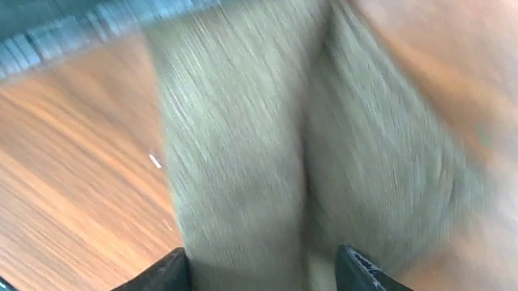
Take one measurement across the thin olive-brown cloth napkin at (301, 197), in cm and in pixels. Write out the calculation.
Physical size ≈ 9.5 cm
Opposite edges: (177, 220), (471, 166)
Size in the image = √((471 − 177)² + (220 − 166)²) = 299 px
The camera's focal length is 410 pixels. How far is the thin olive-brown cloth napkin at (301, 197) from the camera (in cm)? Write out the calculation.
Distance from the camera = focal length × physical size / size in the image = 410 × 9.5 / 299 = 13.0 cm
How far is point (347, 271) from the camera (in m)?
0.129
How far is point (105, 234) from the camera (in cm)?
19.9
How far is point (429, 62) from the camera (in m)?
0.112
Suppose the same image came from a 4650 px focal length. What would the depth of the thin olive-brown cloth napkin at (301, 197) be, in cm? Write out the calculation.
Distance from the camera = focal length × physical size / size in the image = 4650 × 9.5 / 299 = 147.7 cm
